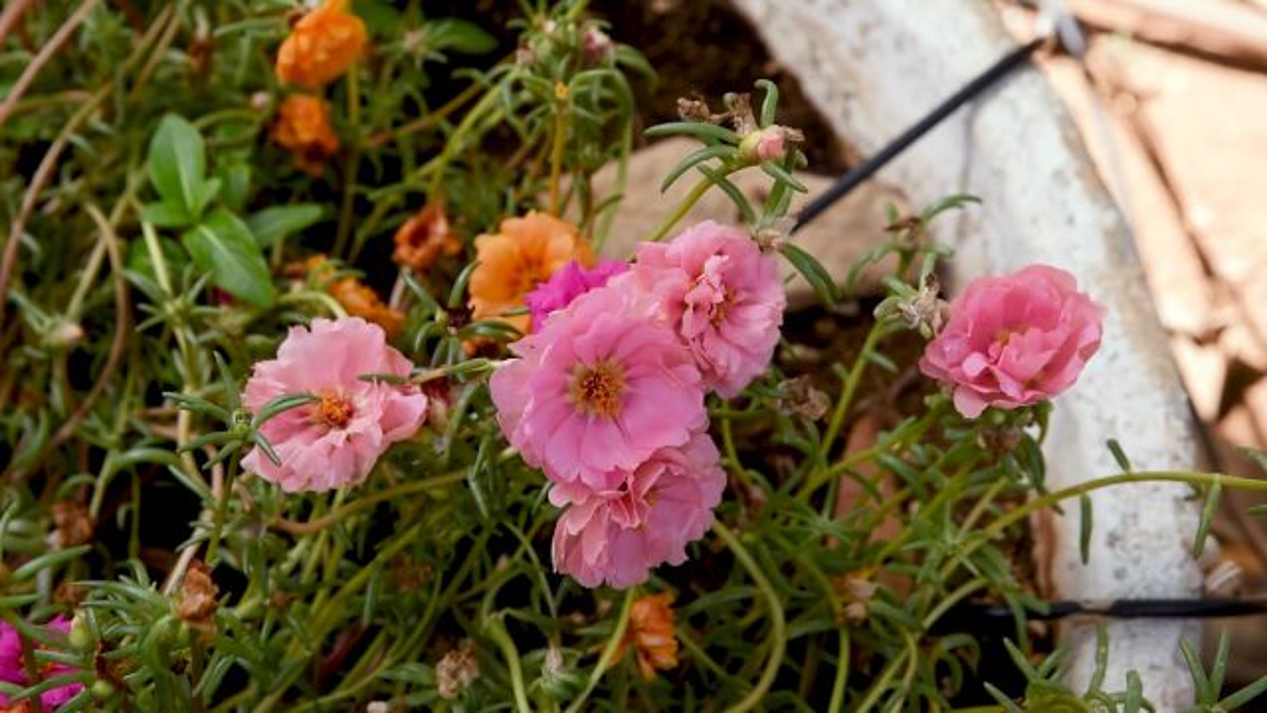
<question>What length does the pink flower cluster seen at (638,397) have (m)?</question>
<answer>0.07</answer>
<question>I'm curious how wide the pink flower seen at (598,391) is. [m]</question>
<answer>0.04</answer>
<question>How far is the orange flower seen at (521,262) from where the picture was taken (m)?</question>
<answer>0.53</answer>
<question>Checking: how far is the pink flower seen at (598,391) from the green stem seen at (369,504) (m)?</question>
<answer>0.08</answer>
